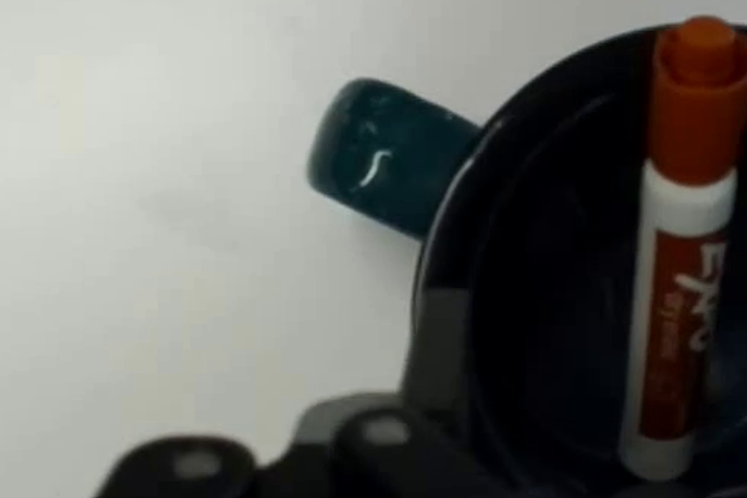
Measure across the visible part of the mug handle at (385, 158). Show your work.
Real size: about 2.5 cm
Edge pixels: (359, 211), (417, 95)
Apparent size = sqrt((417 - 359)^2 + (211 - 95)^2) = 130 px
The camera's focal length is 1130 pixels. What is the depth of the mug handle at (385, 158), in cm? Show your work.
Depth = focal length * real size / apparent size = 1130 * 2.5 / 130 = 21.7 cm
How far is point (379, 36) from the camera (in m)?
0.286
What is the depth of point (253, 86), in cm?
28.4
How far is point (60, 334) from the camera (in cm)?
28.0
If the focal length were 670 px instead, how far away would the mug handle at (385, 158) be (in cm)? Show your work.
Depth = focal length * real size / apparent size = 670 * 2.5 / 130 = 12.9 cm
